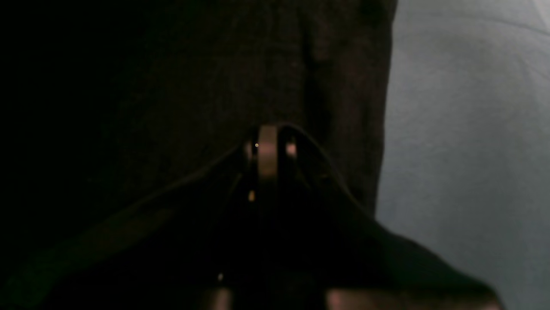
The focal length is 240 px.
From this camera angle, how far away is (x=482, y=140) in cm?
17.0

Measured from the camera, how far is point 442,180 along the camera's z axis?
0.540 ft

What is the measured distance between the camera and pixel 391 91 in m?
0.186

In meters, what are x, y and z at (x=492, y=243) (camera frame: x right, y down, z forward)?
(0.141, 0.058, 0.151)

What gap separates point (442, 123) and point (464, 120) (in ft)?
0.052

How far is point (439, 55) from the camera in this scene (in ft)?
0.625

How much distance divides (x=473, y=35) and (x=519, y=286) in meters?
0.188

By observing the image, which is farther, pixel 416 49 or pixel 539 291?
pixel 416 49

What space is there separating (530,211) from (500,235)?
0.092 feet

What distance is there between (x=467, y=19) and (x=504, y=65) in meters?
0.050

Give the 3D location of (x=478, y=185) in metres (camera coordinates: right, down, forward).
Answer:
(0.141, 0.021, 0.162)

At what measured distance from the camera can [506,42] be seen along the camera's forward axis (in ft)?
0.618

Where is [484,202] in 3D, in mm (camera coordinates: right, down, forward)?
(142, 32, 159)

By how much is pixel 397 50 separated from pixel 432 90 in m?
0.044

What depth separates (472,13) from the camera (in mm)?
199

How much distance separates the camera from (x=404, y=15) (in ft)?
0.667

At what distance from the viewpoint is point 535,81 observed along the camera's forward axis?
0.177 m

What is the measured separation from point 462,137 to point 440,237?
2.96 inches

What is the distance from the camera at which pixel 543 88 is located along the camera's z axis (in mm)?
176
